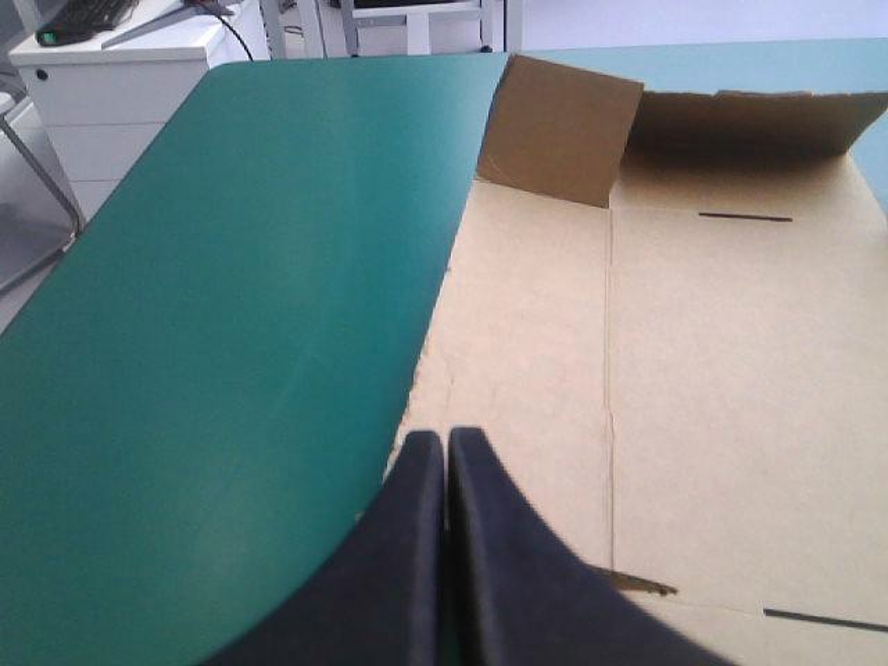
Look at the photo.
Along the direction of approach, how far does the teal-green cover at (207, 346) lie ahead of the tips? (Unit: millimeters) 261 mm
Relative to my fingertips, how far to the side is the teal-green cover at (207, 346)? (Unit: millimeters) 132 mm to the left
